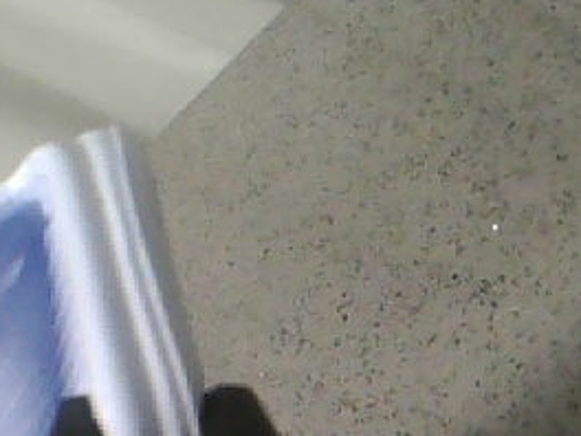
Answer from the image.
the depth at the spot at pixel (522, 329)? I need it in inches. Roughly is fine. Number only. -> 15
Next: the spot at pixel (538, 338) or the spot at pixel (390, 183), which is closer to the camera? -> spot at pixel (538, 338)
For this image, determine the depth of the spot at pixel (454, 386). I need it in inches. Roughly is fine. Number only. -> 16
Estimate how far from the lens the spot at pixel (485, 201) is. I need it in inches. Roughly is fine. Number only. -> 17
depth of the spot at pixel (273, 172) relative to the spot at pixel (450, 221), how much more
I need it in inches. Roughly is fine. Number only. -> 5
Find the real distance, not the image one, between the spot at pixel (485, 201) and the spot at pixel (273, 172). I need it in inches. Roughly is fine. Number only. -> 6
